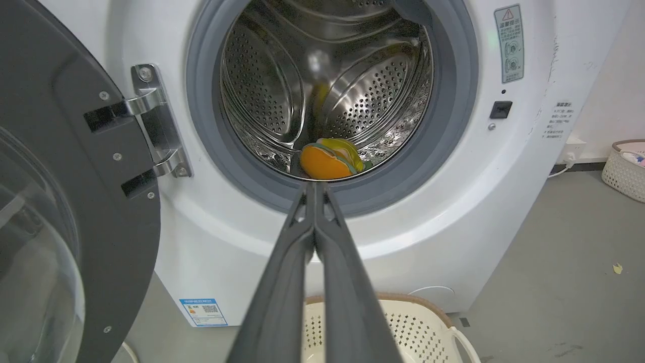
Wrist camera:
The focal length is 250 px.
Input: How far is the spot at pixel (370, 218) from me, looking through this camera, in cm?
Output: Approximately 39.1 centimeters.
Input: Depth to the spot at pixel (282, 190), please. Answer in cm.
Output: Around 38.4 centimeters.
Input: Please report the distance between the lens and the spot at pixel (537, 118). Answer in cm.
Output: It's about 28.7 centimeters away.
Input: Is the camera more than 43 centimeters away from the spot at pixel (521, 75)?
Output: nope
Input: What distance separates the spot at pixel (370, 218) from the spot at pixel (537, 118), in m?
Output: Close to 0.250 meters.
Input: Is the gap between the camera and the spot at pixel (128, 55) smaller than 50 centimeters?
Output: yep
